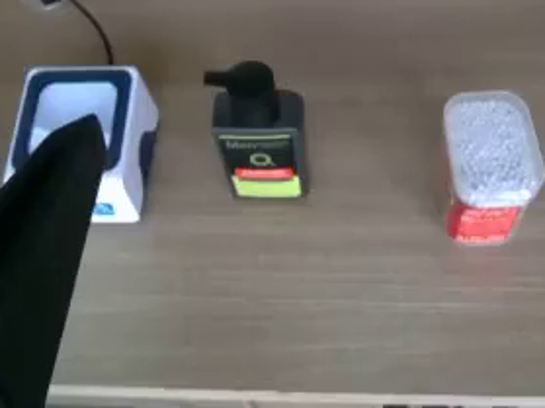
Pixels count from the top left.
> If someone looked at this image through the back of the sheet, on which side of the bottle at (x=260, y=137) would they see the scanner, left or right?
Right
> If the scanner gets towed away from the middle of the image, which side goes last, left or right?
Right
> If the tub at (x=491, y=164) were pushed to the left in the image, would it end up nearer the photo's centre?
Yes
